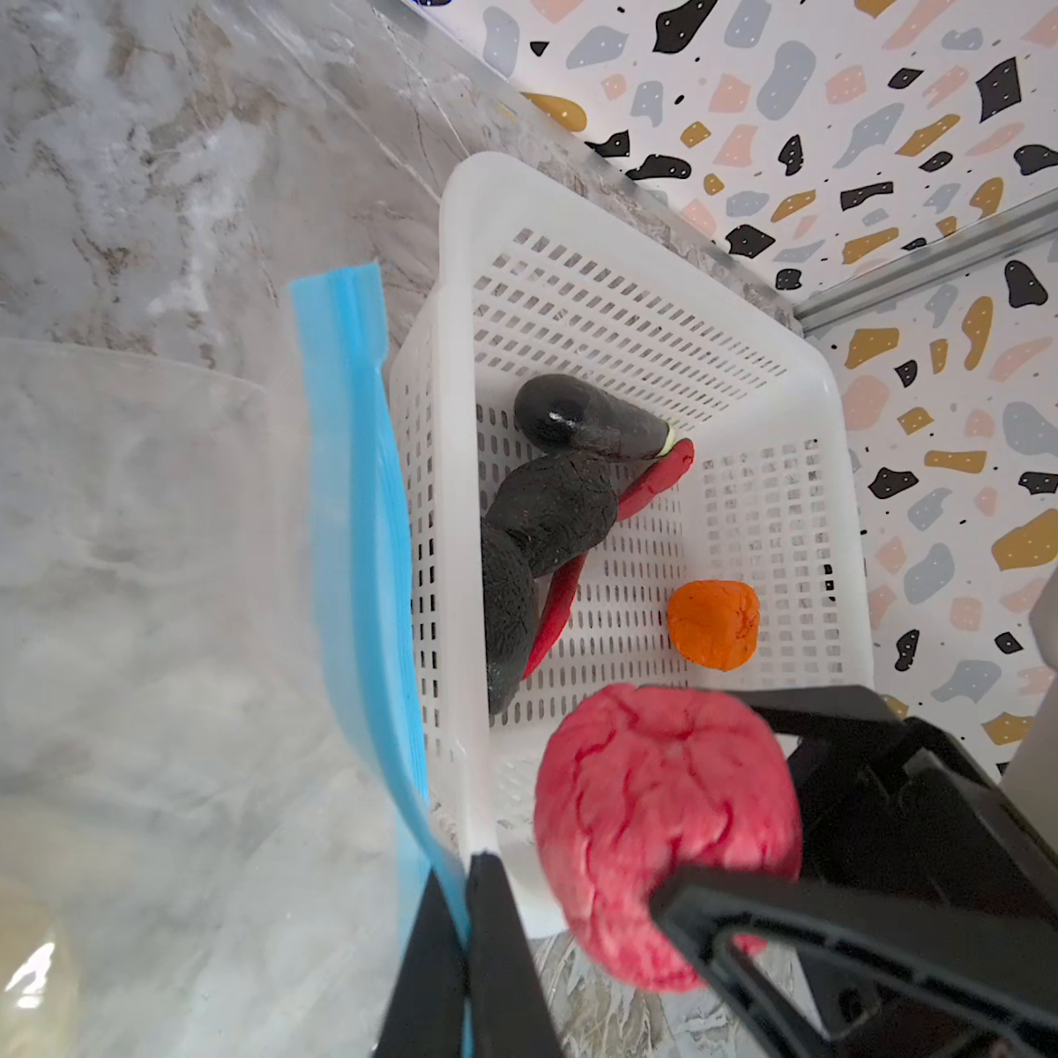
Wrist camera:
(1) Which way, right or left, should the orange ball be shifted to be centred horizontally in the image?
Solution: left
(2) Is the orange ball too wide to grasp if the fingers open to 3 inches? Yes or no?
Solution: no
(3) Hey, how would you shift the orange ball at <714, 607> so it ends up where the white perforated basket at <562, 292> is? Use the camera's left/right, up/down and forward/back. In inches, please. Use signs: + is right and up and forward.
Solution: (-4.8, 6.0, -4.3)
